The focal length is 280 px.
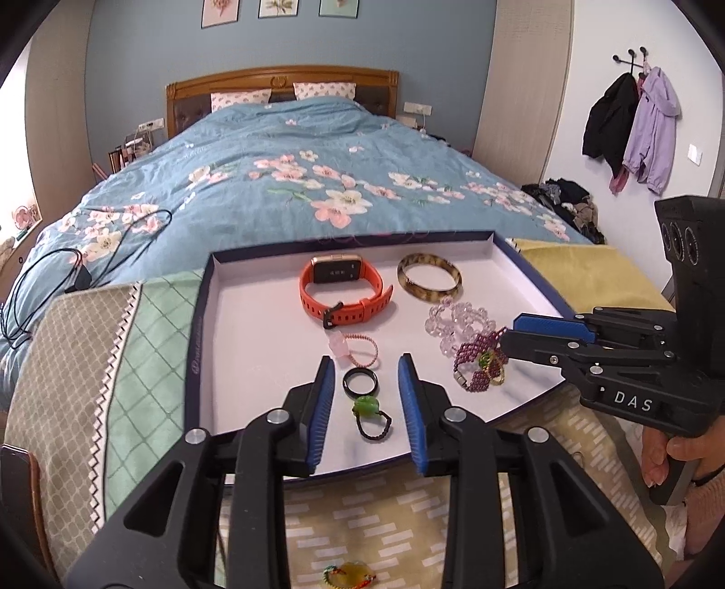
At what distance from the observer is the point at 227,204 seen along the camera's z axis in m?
0.433

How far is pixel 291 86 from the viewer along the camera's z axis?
1545 millimetres

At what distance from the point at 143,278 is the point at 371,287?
337mm

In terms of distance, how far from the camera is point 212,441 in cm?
6.5

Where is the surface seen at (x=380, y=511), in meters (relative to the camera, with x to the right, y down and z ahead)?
(0.008, 0.114, 0.112)

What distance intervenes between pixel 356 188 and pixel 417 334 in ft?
1.530

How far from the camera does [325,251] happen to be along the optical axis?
0.245 meters

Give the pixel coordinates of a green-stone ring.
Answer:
(371,414)

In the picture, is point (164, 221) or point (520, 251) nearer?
point (520, 251)

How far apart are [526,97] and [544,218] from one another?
1.668 m

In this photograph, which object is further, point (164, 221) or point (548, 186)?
point (548, 186)

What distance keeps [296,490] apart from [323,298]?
0.481 ft

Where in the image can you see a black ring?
[360,382]

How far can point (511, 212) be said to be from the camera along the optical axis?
66.2cm

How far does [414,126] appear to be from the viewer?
6.656ft

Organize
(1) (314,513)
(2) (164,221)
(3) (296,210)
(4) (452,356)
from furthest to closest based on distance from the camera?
(2) (164,221) > (3) (296,210) > (4) (452,356) > (1) (314,513)

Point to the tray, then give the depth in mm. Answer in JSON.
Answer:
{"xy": [204, 317], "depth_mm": 173}

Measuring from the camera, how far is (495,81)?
172.5cm

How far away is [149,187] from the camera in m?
0.664

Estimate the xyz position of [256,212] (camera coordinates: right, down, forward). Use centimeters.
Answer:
(-18.2, -13.2, 42.7)
